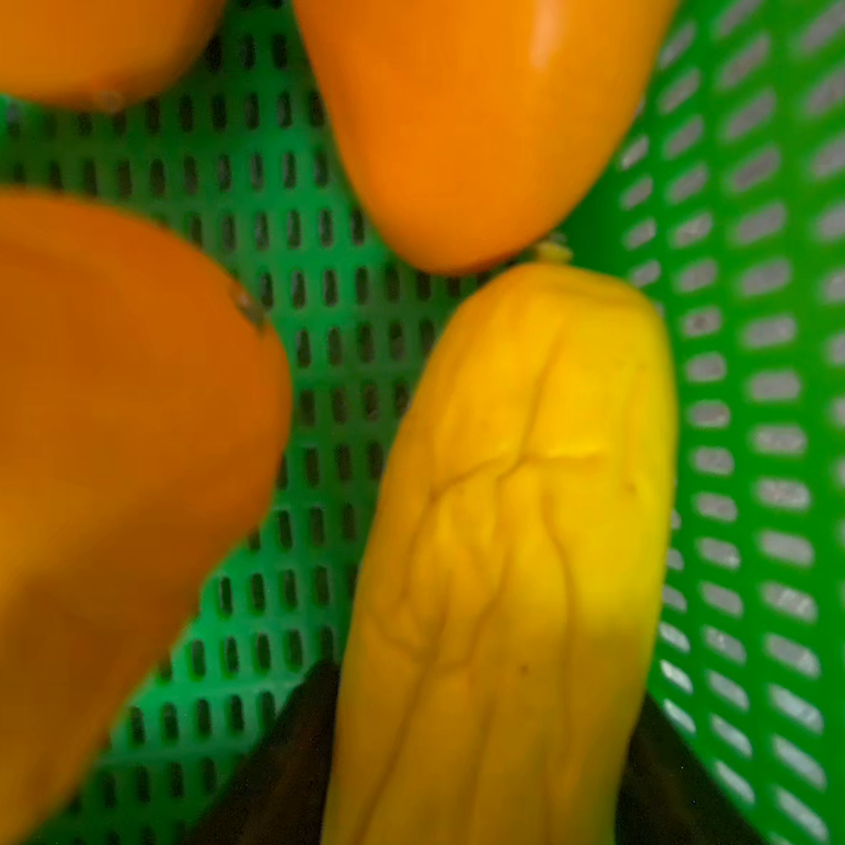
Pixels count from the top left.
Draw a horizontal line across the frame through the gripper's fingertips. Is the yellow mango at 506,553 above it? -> Yes.
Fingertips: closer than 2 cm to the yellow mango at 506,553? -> No.
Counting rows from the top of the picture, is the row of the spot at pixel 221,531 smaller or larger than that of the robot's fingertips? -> Smaller.
